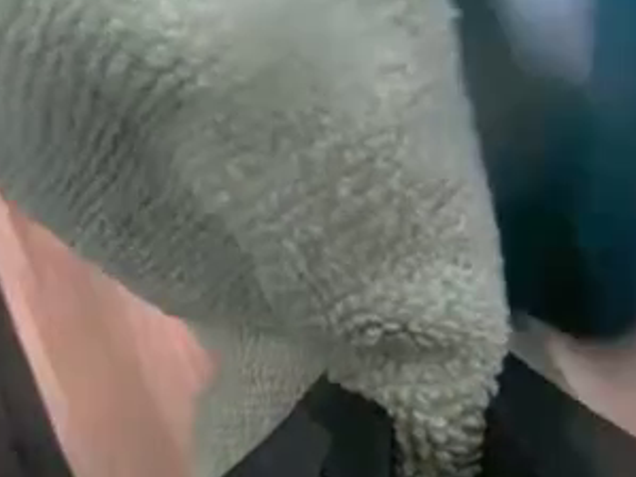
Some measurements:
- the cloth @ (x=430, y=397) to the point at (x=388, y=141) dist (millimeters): 31
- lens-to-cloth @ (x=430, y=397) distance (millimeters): 77
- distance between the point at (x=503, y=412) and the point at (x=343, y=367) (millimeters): 20
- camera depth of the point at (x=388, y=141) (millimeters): 84
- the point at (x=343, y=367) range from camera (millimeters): 83
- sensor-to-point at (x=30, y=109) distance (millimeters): 92
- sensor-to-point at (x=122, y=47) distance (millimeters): 84
